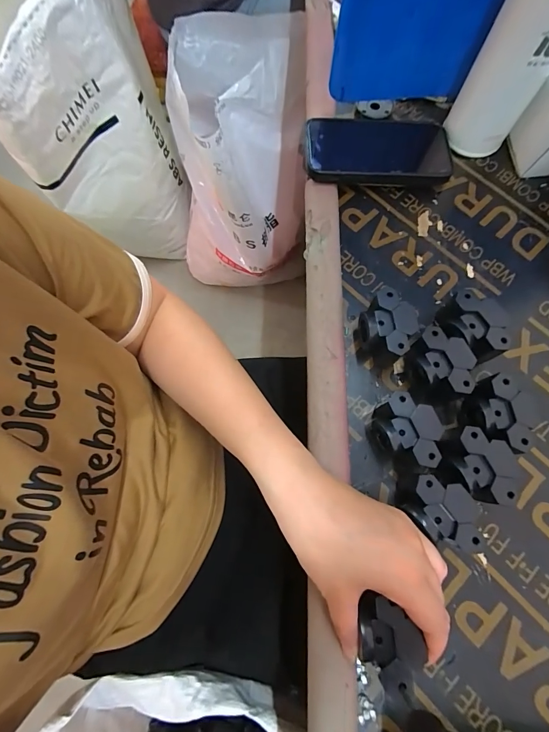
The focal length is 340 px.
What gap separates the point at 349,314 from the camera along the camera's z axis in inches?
12.63

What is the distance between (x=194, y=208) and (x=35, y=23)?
16.38 inches

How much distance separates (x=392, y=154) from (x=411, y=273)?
0.178 meters

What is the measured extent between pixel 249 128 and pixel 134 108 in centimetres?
26.2

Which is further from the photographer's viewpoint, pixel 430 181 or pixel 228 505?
pixel 228 505

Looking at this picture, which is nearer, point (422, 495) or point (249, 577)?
point (422, 495)

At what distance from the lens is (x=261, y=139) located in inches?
27.31

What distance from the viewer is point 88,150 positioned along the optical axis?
72.9 centimetres

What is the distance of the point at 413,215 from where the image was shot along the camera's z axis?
13.73 inches

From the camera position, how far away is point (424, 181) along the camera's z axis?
0.346 meters

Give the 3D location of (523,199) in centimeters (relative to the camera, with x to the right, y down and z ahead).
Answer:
(25.9, -17.3, 35.4)

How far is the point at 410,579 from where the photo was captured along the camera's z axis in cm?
19.9

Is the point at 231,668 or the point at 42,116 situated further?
the point at 42,116

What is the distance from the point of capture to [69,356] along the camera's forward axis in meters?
0.229

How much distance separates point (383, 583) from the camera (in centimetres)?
19.9

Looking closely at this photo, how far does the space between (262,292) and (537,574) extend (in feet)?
3.236

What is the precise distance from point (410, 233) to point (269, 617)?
0.433 metres

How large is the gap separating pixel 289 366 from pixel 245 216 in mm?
354

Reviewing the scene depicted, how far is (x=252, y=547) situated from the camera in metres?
0.421

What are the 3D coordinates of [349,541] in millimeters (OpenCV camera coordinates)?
(45, 106, 205)

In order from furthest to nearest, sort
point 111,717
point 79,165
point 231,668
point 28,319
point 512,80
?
point 79,165 → point 111,717 → point 231,668 → point 512,80 → point 28,319

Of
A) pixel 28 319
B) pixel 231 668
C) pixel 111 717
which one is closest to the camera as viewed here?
pixel 28 319

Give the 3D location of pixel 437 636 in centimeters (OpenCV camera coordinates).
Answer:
(9.7, 16.1, 20.3)
